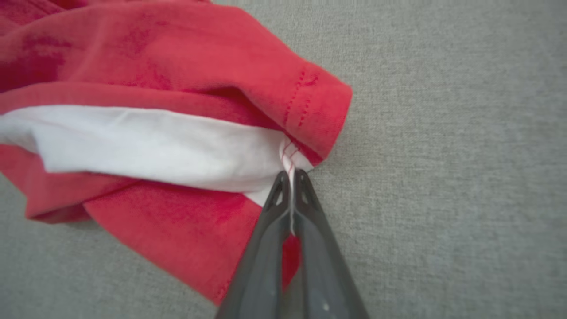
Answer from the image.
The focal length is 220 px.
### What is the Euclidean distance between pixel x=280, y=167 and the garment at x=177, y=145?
approx. 4.4 cm

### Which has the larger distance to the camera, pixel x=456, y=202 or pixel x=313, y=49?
pixel x=313, y=49

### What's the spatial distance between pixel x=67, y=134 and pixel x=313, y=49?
approx. 13.8 cm

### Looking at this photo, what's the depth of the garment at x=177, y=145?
approx. 8.8 cm

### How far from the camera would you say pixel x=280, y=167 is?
approx. 9.8 cm

